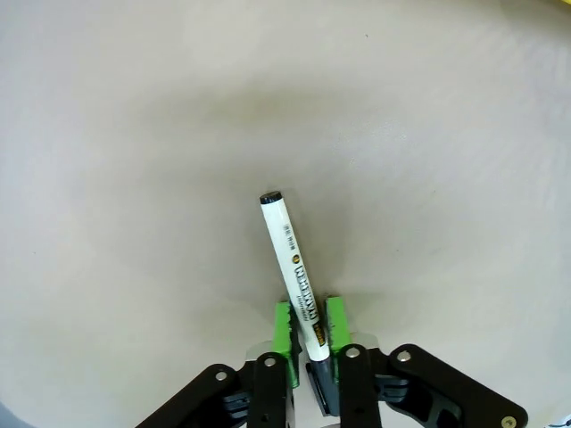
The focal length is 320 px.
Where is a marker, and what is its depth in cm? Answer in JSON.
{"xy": [274, 209], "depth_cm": 13.5}
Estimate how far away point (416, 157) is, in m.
0.131
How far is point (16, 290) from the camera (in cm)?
16.4
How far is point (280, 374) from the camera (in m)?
0.093
